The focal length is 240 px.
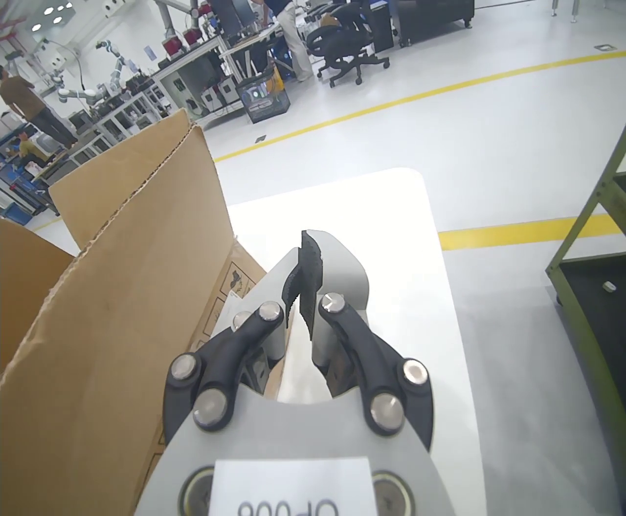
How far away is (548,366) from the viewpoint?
63.3 centimetres

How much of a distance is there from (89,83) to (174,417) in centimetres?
723.8

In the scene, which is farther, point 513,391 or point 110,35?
point 110,35

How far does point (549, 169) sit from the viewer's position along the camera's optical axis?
1.011 metres

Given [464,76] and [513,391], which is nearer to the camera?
[513,391]

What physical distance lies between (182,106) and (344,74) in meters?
2.184

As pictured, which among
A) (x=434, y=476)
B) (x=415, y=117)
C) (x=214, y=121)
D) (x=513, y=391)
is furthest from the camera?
(x=214, y=121)

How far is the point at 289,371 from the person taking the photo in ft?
0.977

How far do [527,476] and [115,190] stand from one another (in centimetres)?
107.2

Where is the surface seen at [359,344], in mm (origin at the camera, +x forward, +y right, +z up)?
(76, 18, -31)

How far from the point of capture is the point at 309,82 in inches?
117.24

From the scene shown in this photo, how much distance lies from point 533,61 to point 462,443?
2711mm

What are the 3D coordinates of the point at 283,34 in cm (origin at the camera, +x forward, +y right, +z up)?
(268.5, -23.7, 264.1)

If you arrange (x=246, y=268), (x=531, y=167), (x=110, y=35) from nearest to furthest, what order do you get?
(x=246, y=268), (x=531, y=167), (x=110, y=35)

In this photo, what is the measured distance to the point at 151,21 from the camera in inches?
162.89

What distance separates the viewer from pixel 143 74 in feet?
13.740

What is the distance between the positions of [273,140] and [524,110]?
1927mm

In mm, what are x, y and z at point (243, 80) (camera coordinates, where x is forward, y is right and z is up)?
(2500, -656, 1885)

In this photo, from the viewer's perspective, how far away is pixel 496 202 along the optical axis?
3.354 feet

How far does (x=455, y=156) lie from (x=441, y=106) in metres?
0.637

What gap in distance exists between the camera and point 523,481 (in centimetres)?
51.7

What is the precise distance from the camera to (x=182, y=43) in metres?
2.970

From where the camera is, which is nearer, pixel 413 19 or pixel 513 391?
pixel 513 391
